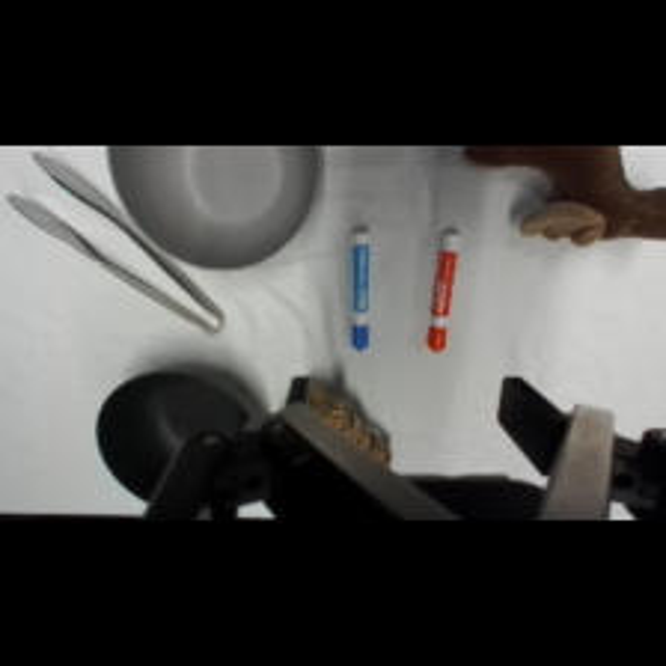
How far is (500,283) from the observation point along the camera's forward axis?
379 millimetres

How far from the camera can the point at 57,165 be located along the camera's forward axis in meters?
0.357

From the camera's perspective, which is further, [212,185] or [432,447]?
[432,447]

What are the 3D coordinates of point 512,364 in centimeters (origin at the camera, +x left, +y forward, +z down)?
(-20.2, 40.8, 3.0)

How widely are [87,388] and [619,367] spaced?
2.046 ft

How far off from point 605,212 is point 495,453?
0.288m

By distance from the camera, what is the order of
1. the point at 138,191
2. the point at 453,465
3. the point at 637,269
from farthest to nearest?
the point at 453,465 → the point at 637,269 → the point at 138,191

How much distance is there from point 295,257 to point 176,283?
0.428 feet

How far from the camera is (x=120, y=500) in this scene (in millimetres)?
491

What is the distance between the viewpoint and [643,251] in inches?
14.33

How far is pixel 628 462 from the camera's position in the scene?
103 millimetres

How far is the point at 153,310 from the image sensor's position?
402mm

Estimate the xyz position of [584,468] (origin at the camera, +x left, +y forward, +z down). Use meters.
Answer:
(-0.058, 0.083, 0.030)

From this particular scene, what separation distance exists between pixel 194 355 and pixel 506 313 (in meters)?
0.353

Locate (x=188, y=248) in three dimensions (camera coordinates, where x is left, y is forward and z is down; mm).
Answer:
(141, 349, -87)

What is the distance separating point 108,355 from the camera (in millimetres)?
423

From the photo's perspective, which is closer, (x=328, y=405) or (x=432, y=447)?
(x=328, y=405)

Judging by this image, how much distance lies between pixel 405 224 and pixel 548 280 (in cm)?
16.2

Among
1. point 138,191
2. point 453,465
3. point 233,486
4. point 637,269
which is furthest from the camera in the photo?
point 453,465

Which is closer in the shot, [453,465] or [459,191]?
[459,191]

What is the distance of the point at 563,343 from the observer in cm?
39.8

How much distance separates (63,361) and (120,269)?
14.3cm

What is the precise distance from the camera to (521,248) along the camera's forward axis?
367 mm
